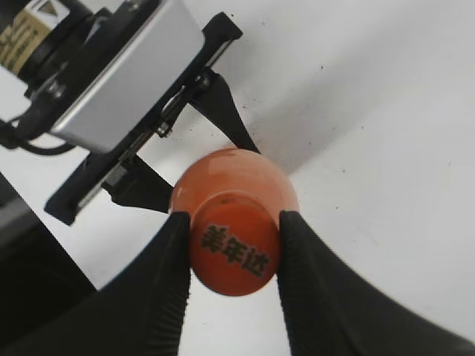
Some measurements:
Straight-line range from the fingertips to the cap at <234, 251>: 1.0 cm.
